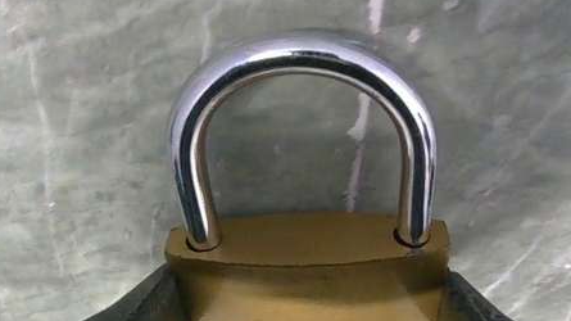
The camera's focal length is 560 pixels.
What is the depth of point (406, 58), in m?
0.115
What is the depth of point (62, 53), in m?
0.106
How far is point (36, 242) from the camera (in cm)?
13.8
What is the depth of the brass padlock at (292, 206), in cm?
12.4
